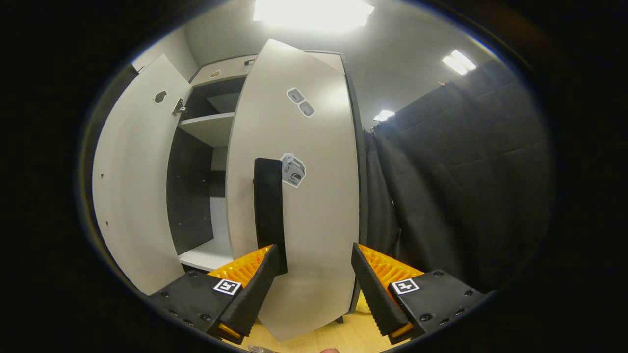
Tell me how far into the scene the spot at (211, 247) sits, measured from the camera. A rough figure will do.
428 millimeters.
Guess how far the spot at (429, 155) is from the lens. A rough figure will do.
813 millimeters.
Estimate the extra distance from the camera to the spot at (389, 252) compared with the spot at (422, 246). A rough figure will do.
227 millimeters.
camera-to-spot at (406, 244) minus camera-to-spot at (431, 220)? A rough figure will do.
137 millimeters.
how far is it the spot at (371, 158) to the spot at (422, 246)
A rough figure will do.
881 millimeters.
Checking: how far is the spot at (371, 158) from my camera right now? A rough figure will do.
1221 millimeters.
